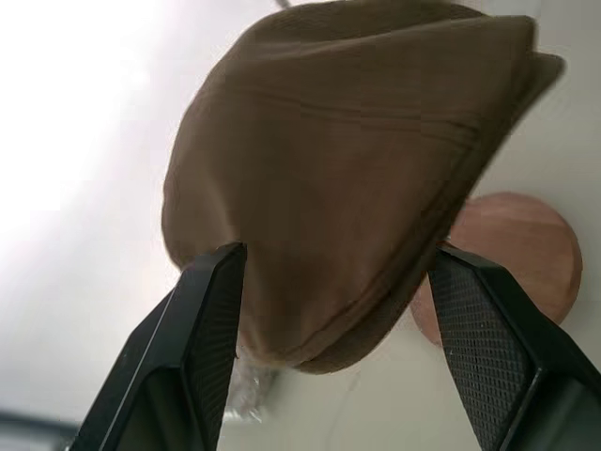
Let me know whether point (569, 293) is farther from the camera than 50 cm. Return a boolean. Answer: false
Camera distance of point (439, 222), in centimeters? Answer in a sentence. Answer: From where the picture was taken, point (439, 222) is about 8.8 cm away.
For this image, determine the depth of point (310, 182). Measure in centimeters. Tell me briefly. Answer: The distance between the lens and point (310, 182) is 11.4 cm.
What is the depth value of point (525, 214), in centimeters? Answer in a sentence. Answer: Seen from the camera, point (525, 214) lies at a depth of 27.7 cm.
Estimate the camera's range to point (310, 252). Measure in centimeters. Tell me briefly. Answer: The camera's distance to point (310, 252) comes out to 10.6 cm.
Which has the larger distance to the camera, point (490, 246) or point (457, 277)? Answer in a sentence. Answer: Of point (490, 246) and point (457, 277), the one farther from the camera is point (490, 246).
